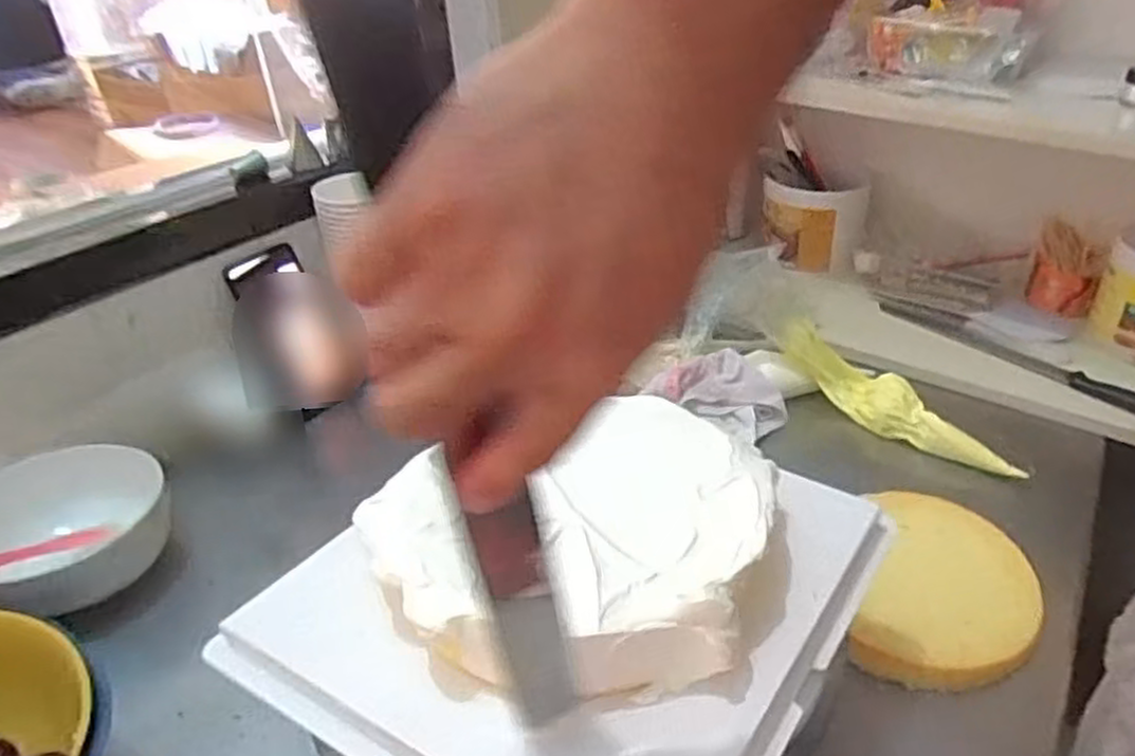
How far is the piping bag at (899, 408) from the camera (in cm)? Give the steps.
Endpoints: (780, 327), (1025, 479)
Physical size ~ 29.7 cm
Apparent size = sqrt((1025 - 780)**2 + (479 - 327)**2) = 288 px
Focal length ~ 790 px
Depth = focal length * physical size / apparent size = 790 * 29.7 / 288 = 81.5 cm
